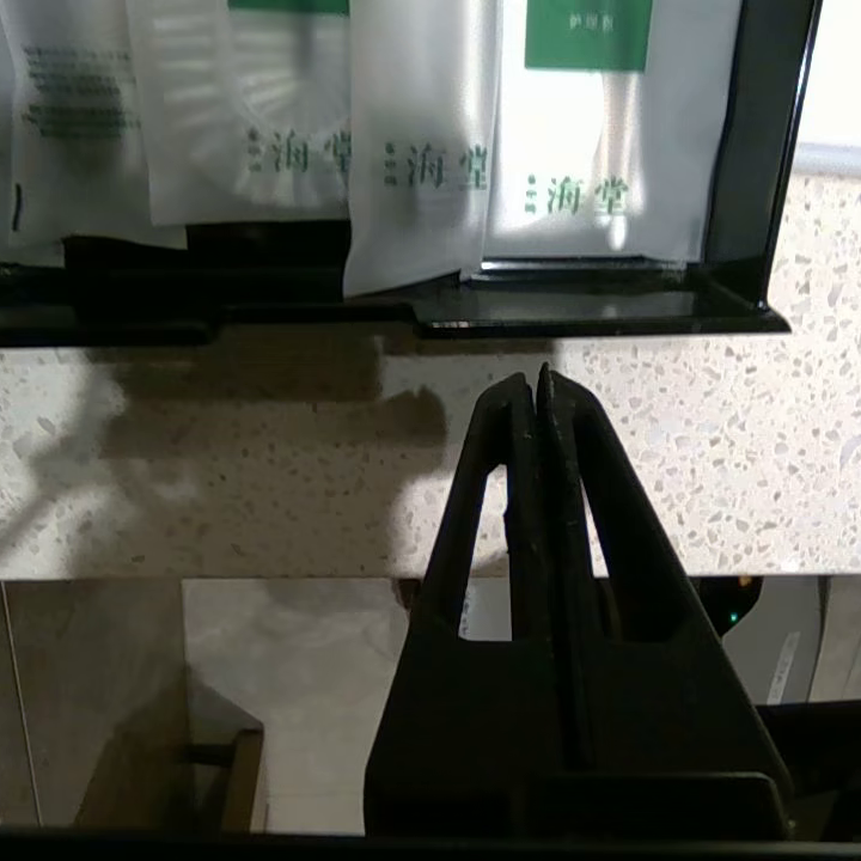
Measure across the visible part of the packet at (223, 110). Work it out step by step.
True size ~ 4.2 cm
Edge pixels: (143, 112), (349, 109)
Apparent size = sqrt((349 - 143)**2 + (112 - 109)**2) = 206 px
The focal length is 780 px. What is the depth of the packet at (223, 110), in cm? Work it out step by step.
Depth = focal length * true size / apparent size = 780 * 4.2 / 206 = 15.9 cm
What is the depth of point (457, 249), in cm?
17.9
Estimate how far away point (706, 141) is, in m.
0.18
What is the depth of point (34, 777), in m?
0.64
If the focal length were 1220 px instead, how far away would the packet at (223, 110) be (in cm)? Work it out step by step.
Depth = focal length * true size / apparent size = 1220 * 4.2 / 206 = 24.9 cm
